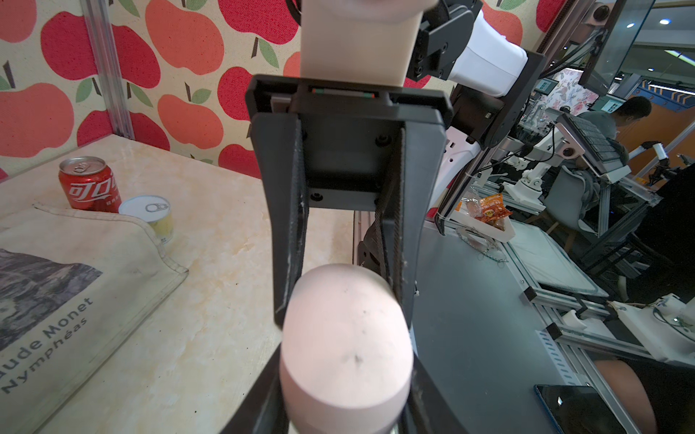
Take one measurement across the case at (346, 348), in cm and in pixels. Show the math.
Real size ≈ 3.7 cm
Edge pixels: (281, 348), (412, 348)
Apparent size = 412 - 281 = 131 px
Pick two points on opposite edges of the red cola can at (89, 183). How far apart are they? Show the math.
Real size ≈ 8.7 cm
Edge pixels: (87, 210), (92, 156)
Apparent size = √((92 - 87)² + (210 - 156)²) = 54 px
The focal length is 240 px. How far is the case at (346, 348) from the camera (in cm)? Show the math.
Distance from the camera = focal length · real size / apparent size = 240 · 3.7 / 131 = 6.8 cm
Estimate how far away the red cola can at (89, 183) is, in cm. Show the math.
Distance from the camera = focal length · real size / apparent size = 240 · 8.7 / 54 = 38.7 cm
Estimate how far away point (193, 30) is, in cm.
59.5
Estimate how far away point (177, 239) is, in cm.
48.6
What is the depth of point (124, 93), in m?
0.689
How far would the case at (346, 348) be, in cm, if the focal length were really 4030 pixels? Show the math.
Distance from the camera = focal length · real size / apparent size = 4030 · 3.7 / 131 = 113.8 cm
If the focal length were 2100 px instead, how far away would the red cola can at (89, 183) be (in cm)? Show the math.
Distance from the camera = focal length · real size / apparent size = 2100 · 8.7 / 54 = 338.3 cm
